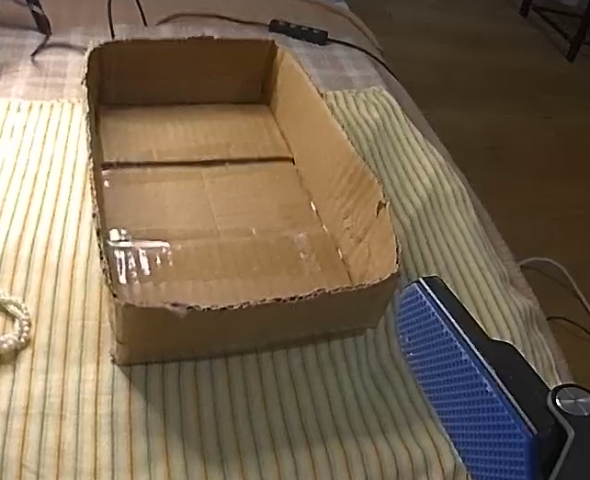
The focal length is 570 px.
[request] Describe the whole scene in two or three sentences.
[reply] An open, empty cardboard box with rough-cut edges sits on a striped, light-coloured cloth. Part of a string of pearl-like beads shows at the left edge, and a black gripper part with a blue textured pad reaches in from the lower right. Behind the box is a dark cable with a small black inline unit, and a dark wooden floor is visible to the right.
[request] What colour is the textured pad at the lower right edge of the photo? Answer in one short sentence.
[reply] The textured pad is blue.
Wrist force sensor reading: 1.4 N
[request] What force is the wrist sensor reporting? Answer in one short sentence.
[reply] The wrist sensor is reporting 1.4 N.
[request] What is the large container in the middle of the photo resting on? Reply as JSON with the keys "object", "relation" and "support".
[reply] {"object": "cardboard box", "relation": "on", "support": "striped cloth"}
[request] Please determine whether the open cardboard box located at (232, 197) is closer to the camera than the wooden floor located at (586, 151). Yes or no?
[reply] Yes.
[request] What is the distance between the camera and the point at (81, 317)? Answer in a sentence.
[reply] The picture puts the point at (81, 317) at a depth of 31.5cm.
